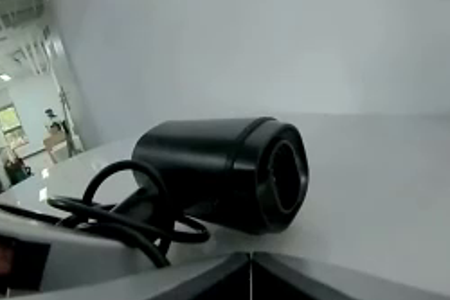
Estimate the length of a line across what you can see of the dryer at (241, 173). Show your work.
Real size ~ 10.8 cm
Endpoints: (131, 167), (309, 178)
Apparent size = sqrt((309 - 131)**2 + (178 - 167)**2) = 178 px
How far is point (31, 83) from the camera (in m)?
3.28
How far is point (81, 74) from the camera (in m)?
1.88
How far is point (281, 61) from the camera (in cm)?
40.1
